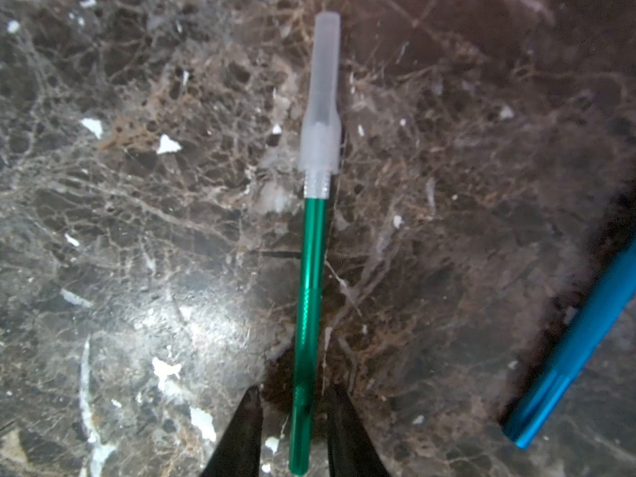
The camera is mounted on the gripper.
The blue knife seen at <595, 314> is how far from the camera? roughly 9.2 cm
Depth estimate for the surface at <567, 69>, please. roughly 9.1 cm
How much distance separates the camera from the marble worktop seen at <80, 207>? roughly 9.1 cm
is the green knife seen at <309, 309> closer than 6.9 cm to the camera no
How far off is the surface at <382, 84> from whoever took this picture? roughly 9.0 cm
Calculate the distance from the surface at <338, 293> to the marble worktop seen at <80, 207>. roughly 10.0 cm
